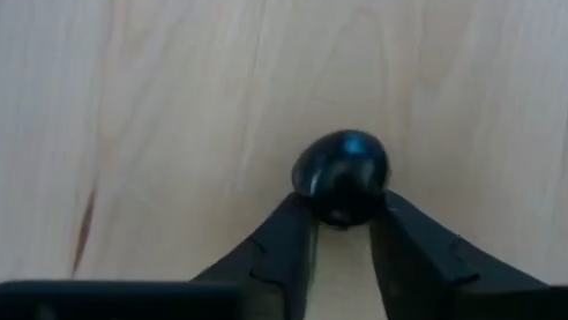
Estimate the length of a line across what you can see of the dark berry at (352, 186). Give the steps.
True span ≈ 2.3 cm
Endpoints: (316, 141), (374, 212)
Span in the image = sqrt((374 - 316)^2 + (212 - 141)^2) = 92 px
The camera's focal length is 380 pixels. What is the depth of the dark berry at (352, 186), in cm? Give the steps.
Distance from the camera = focal length * true span / span in the image = 380 * 2.3 / 92 = 9.5 cm
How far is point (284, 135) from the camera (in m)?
0.105
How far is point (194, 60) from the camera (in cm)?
10.4
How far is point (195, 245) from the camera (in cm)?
10.4
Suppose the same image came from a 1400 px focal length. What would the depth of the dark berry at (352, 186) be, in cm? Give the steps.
Distance from the camera = focal length * true span / span in the image = 1400 * 2.3 / 92 = 35.0 cm
